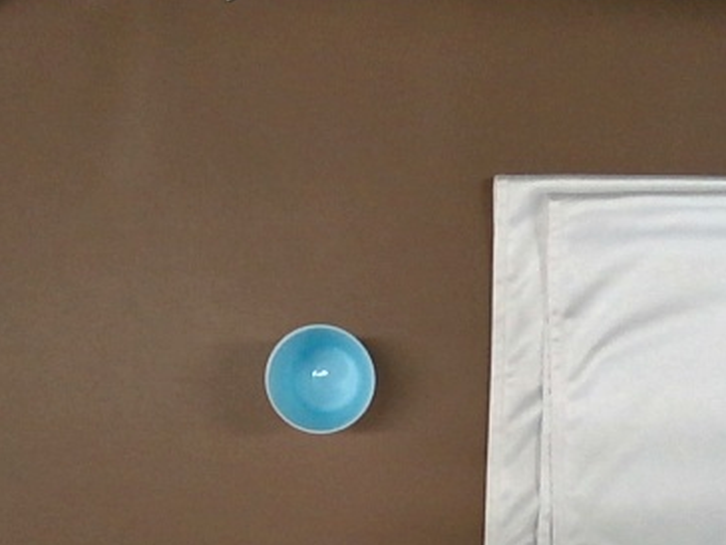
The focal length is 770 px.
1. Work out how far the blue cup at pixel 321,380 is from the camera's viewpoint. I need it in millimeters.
around 592mm
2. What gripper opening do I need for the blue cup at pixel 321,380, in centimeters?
around 8.1cm
